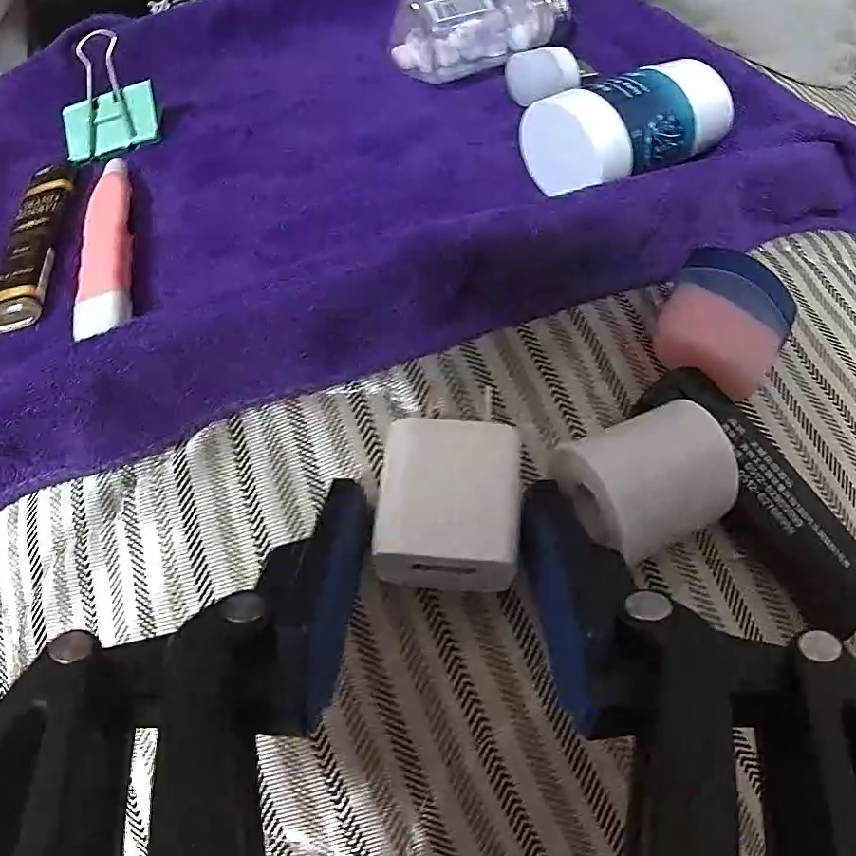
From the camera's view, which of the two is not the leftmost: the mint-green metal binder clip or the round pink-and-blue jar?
The round pink-and-blue jar
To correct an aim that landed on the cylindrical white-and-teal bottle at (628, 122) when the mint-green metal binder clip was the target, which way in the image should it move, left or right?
Left
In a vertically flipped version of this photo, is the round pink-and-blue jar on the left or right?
Right
